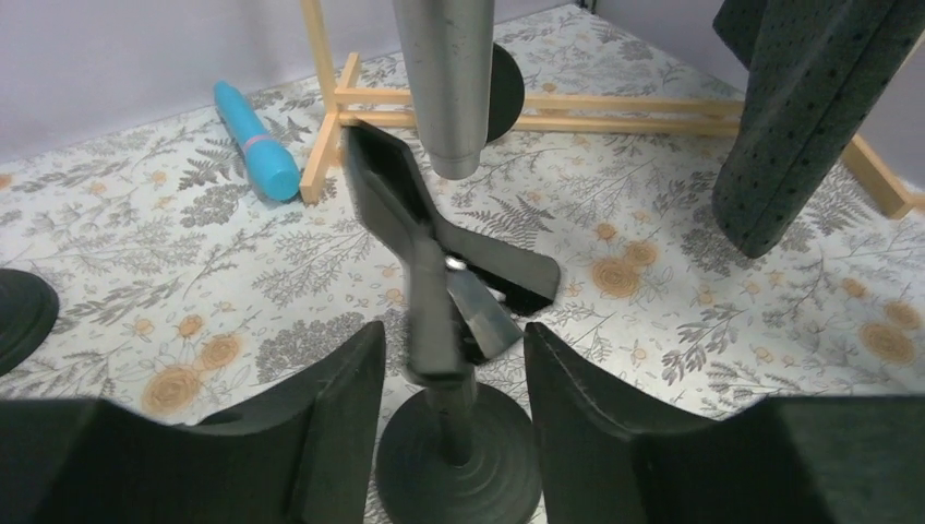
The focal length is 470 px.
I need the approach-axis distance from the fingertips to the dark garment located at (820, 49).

I'd say 211 millimetres.

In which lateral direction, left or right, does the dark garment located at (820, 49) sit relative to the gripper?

Confirmed: right.

